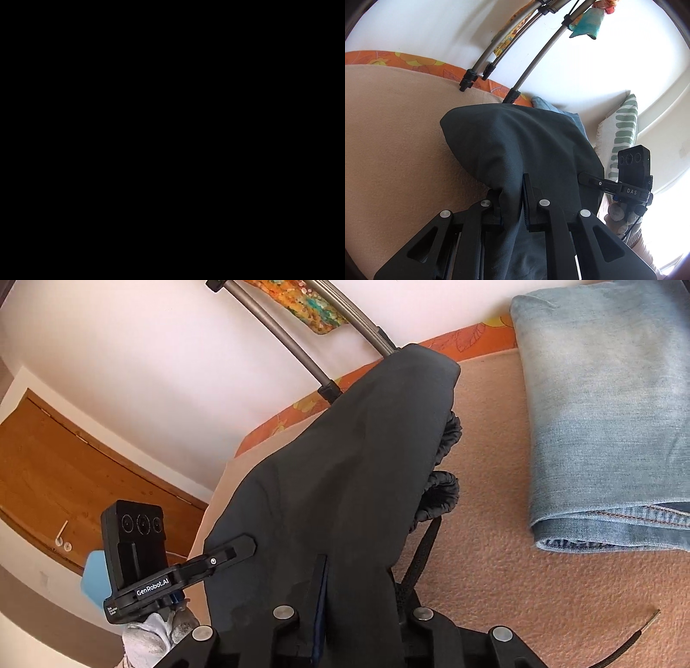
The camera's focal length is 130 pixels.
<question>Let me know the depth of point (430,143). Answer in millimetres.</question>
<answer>approx. 154 millimetres</answer>
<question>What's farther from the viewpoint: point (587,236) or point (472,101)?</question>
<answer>point (472,101)</answer>
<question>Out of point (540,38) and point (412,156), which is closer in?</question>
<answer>point (412,156)</answer>
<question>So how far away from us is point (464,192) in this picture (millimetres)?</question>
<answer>approx. 153 millimetres</answer>
